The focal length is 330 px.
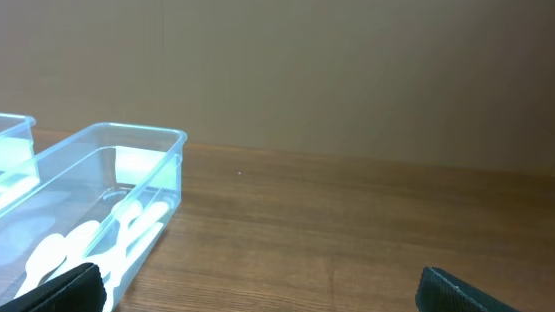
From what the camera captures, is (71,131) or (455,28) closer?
(455,28)

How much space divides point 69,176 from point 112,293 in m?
0.171

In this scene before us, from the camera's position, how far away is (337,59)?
0.560 metres

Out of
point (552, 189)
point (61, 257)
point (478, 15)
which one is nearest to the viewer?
point (61, 257)

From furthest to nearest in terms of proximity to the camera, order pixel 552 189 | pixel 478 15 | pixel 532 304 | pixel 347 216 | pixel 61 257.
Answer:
pixel 552 189, pixel 478 15, pixel 347 216, pixel 532 304, pixel 61 257

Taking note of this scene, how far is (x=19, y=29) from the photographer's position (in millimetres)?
549

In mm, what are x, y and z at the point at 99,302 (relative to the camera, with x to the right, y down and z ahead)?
(-52, 42, 90)

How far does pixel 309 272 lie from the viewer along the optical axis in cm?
35.1

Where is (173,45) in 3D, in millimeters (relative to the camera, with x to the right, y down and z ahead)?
(-181, -192, 556)

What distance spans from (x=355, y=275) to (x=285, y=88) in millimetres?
347

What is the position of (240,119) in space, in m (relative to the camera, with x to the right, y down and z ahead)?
(-0.071, -0.069, 0.613)

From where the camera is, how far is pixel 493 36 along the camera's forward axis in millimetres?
538

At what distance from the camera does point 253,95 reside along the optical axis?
0.592m

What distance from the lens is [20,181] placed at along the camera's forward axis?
1.034 ft

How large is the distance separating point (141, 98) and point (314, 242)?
1.385ft

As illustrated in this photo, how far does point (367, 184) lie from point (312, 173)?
0.302 feet

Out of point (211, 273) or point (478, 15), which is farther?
point (478, 15)

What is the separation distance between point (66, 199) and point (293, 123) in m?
0.388

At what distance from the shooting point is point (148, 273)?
324 millimetres

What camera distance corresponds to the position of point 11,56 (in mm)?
571

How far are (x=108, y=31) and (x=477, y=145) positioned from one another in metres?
0.697

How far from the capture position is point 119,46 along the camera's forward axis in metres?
0.559

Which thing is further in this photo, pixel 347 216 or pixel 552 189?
pixel 552 189
